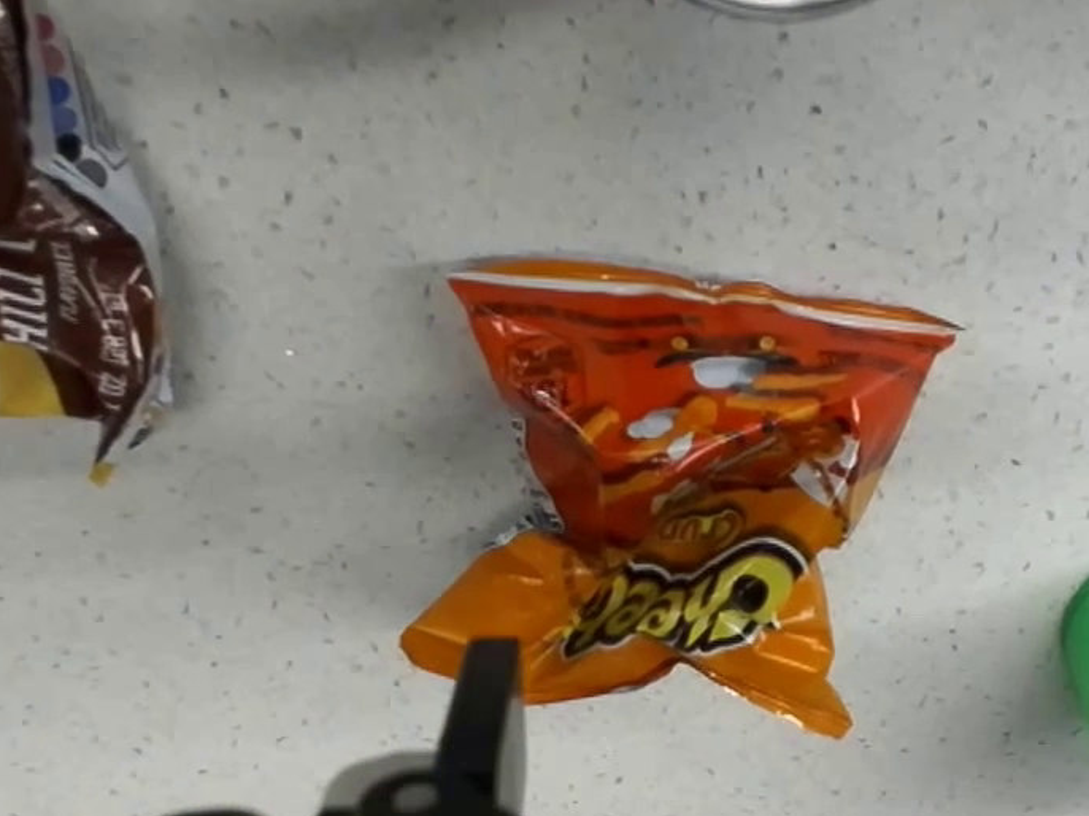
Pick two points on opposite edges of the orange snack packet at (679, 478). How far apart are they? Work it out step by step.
Real span ≈ 9.3 cm
Edge pixels: (652, 680), (706, 284)
Apparent span = √((706 - 652)² + (680 - 284)²) = 400 px
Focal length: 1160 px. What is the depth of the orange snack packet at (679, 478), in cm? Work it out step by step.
Depth = focal length × real span / apparent span = 1160 × 9.3 / 400 = 27.0 cm
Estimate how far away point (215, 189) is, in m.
0.25
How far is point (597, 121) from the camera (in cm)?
25.0
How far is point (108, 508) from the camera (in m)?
0.30
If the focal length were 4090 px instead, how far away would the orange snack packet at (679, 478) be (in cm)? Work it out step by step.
Depth = focal length × real span / apparent span = 4090 × 9.3 / 400 = 95.1 cm
